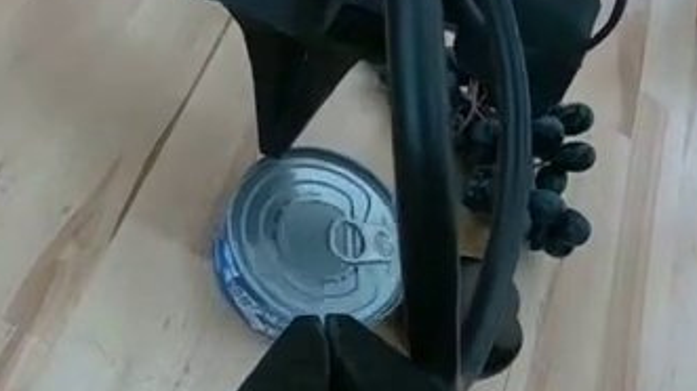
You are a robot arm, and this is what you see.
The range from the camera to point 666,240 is 458 millimetres.
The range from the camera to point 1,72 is 285 millimetres.
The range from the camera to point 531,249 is 376 millimetres.
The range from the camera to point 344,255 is 303 millimetres.
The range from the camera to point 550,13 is 232 millimetres.
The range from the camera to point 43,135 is 285 millimetres.
